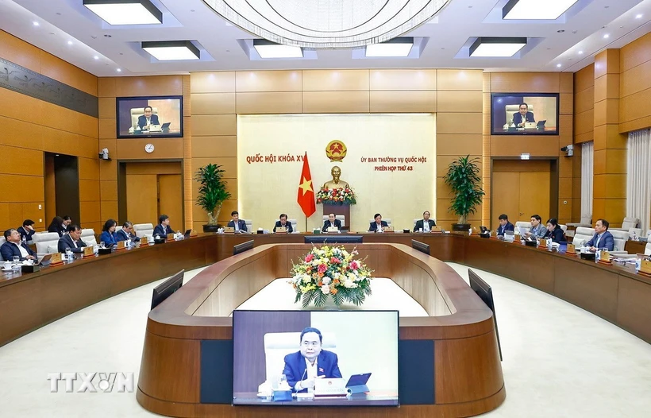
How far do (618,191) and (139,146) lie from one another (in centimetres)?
1154

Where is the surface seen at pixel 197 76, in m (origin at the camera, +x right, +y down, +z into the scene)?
(-3.25, -3.35, 10.34)

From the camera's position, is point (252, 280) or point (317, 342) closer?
point (317, 342)

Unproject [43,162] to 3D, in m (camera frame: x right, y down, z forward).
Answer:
(-6.10, -1.00, 8.80)

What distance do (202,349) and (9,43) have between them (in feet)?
28.9

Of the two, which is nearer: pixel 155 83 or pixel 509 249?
pixel 509 249

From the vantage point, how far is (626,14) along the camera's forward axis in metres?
7.22

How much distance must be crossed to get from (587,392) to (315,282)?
2.34 m

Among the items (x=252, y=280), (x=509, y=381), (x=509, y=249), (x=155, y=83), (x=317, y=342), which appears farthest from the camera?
(x=155, y=83)

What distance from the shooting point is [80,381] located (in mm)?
2947

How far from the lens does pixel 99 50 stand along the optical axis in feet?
26.9

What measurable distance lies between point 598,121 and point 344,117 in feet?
19.0

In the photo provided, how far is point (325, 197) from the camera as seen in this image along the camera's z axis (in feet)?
33.0

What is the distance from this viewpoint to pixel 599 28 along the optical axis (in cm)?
721

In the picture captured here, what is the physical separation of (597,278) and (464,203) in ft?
17.8

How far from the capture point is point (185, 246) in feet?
24.4

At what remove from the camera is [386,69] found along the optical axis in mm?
10148

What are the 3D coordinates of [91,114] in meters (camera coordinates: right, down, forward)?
(-5.96, -2.42, 10.39)

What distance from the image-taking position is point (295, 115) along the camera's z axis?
34.1 ft

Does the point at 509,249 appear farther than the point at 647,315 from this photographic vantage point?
Yes

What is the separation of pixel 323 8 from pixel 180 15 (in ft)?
13.4

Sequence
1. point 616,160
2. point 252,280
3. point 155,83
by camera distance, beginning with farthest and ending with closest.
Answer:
point 155,83
point 616,160
point 252,280

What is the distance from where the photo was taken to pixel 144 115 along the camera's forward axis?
419 inches
